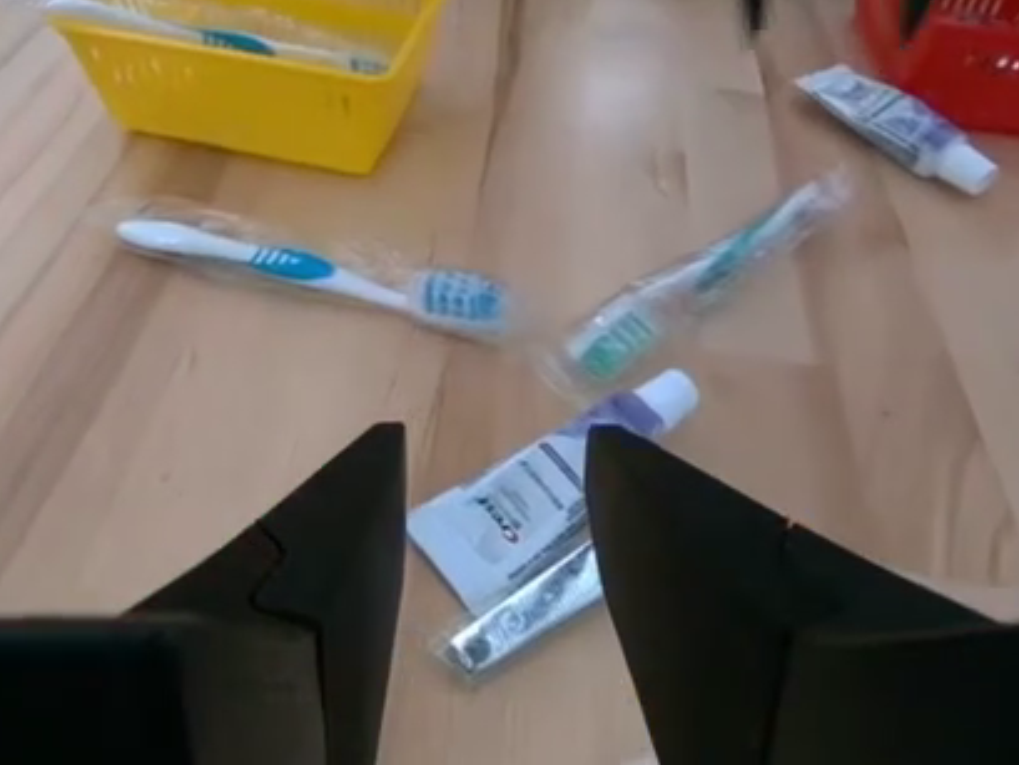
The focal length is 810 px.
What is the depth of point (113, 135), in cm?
36.9
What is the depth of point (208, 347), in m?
0.28
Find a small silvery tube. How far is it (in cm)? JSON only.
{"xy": [561, 591], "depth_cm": 22.1}
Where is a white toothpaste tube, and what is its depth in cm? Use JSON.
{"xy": [883, 115], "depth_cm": 38.1}
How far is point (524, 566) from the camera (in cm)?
22.8
